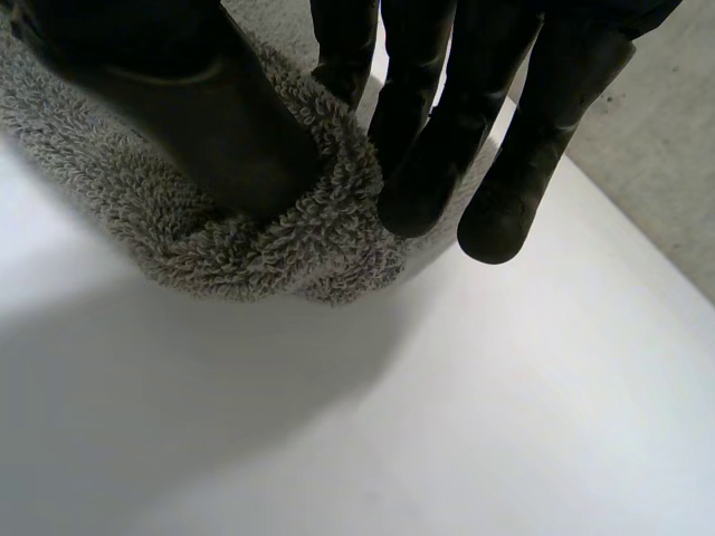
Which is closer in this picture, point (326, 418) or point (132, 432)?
point (132, 432)

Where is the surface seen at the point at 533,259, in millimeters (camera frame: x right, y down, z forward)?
(118, -3, 289)

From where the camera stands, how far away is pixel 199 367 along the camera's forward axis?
128 mm

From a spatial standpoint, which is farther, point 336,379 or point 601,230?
point 601,230

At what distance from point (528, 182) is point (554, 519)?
135mm

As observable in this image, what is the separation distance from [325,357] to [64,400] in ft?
0.254

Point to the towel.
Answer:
(279, 240)

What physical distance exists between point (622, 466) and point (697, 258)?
0.432m

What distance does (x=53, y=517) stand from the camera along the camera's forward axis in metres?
0.093

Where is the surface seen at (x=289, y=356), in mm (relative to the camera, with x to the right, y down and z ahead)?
(-21, 31, 147)

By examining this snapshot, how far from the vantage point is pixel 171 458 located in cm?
11.0

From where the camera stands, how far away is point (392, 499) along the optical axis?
0.443ft

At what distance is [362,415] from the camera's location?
147 millimetres

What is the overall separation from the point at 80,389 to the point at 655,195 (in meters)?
0.613

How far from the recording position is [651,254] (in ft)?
1.647

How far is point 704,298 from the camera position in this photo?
51.9 centimetres

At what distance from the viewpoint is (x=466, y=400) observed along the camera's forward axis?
0.586 ft

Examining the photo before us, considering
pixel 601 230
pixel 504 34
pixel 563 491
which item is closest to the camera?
pixel 504 34
